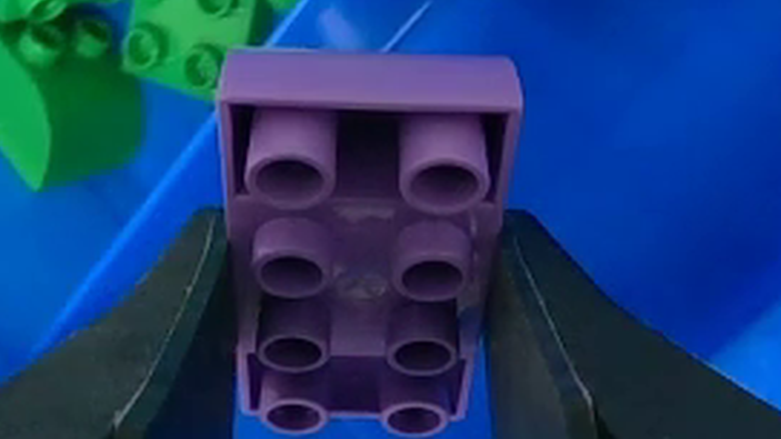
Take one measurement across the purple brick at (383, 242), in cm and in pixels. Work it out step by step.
Physical size ~ 3.1 cm
Edges: (228, 242), (498, 242)
Size in the image = 498 - 228 = 270 px
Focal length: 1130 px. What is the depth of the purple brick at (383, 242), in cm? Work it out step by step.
Distance = focal length * physical size / size in the image = 1130 * 3.1 / 270 = 13.0 cm
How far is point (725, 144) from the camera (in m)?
0.208
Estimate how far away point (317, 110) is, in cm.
12.1
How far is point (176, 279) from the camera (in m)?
0.114
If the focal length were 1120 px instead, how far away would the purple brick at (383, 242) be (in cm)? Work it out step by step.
Distance = focal length * physical size / size in the image = 1120 * 3.1 / 270 = 12.9 cm
